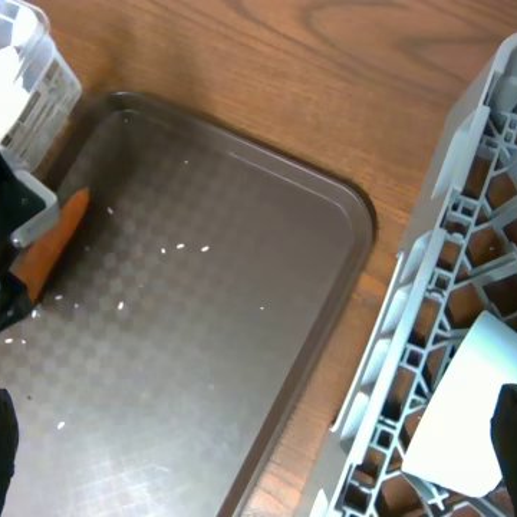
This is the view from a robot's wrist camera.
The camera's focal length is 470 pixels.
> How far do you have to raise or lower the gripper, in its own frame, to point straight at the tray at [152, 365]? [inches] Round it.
Shift 7 inches down.
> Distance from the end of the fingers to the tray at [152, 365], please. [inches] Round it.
13 inches from the fingertips.
